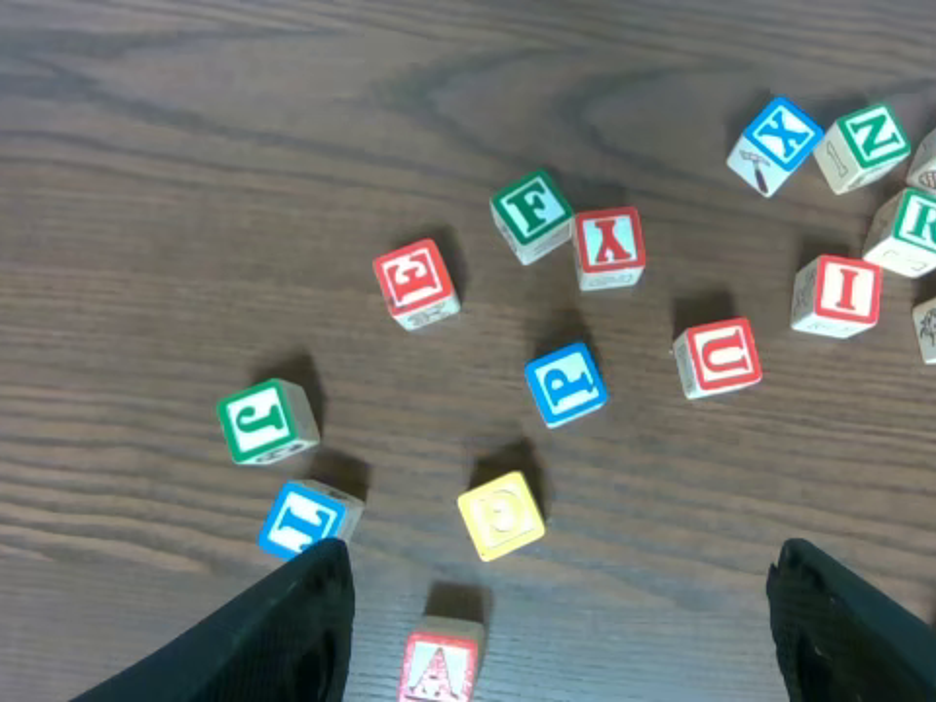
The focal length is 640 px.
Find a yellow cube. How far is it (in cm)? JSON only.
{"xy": [498, 506], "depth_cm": 27.5}
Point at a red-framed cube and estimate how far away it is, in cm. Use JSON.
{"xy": [410, 272], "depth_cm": 29.2}
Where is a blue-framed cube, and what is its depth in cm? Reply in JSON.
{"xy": [562, 373], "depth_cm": 28.5}
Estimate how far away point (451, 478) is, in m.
0.306
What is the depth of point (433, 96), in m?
0.341
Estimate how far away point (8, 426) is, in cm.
30.7
